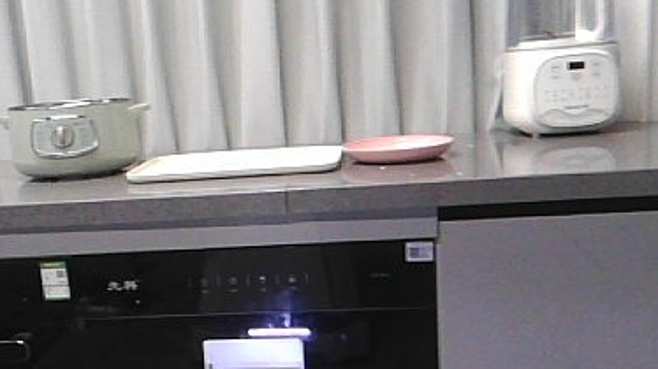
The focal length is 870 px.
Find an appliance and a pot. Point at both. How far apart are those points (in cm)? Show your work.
Appliance: pixel (560, 58), depth ≈ 163.9 cm
Pot: pixel (74, 137), depth ≈ 159.4 cm
Offset across the image ≈ 91.4 cm
Depth offset = 163.9 - 159.4 = 4.5 cm
Distance = sqrt(offset across the image^2 + depth offset^2) = sqrt(91.4^2 + 4.5^2) = 91.5 cm
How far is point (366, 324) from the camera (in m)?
1.396
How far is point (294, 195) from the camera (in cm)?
134.1
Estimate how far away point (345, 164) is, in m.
1.532
